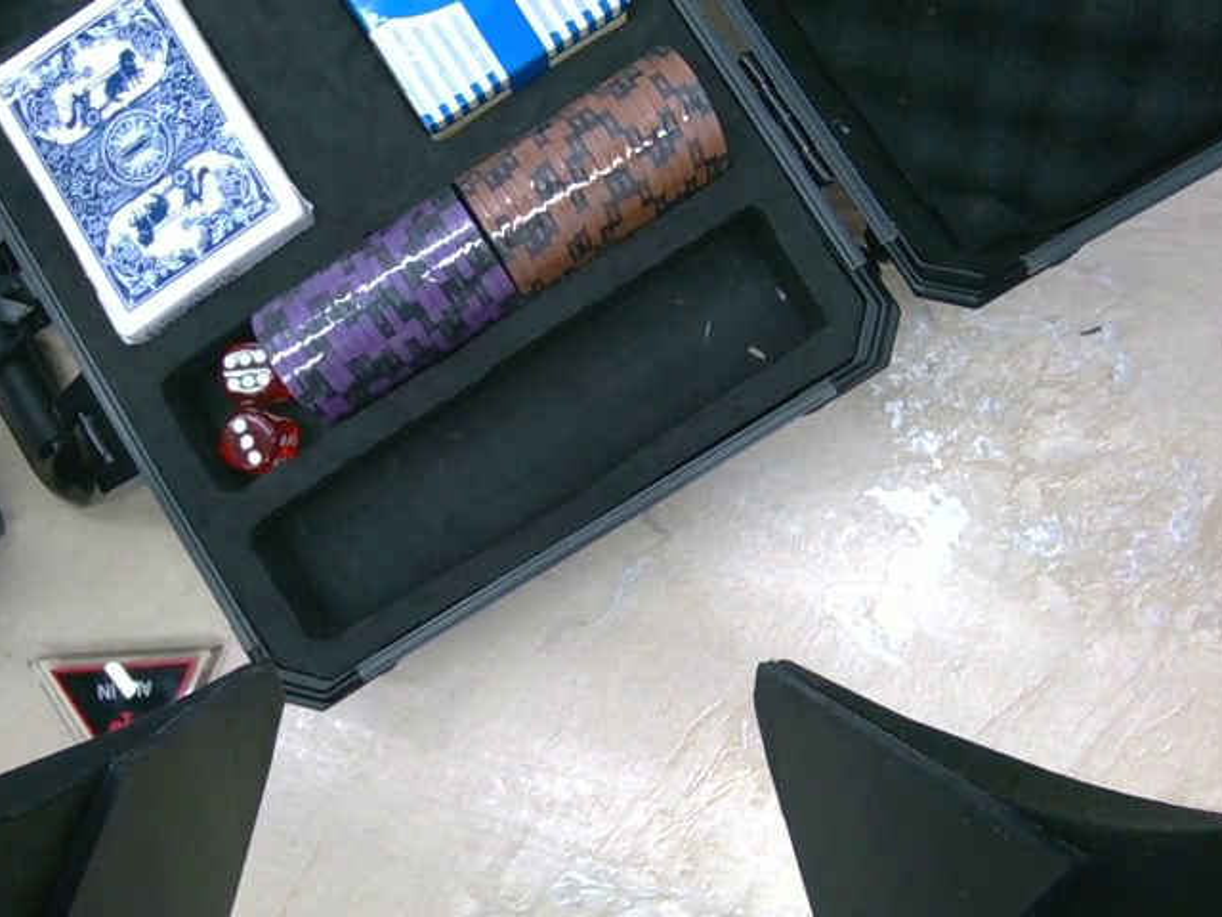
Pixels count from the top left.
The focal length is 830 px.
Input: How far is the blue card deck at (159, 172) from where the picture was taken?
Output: Around 23.9 cm
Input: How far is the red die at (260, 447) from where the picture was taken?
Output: Around 24.7 cm
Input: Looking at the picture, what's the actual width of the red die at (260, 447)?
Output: Around 2.2 cm
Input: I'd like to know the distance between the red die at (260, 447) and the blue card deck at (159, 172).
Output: Around 8.4 cm
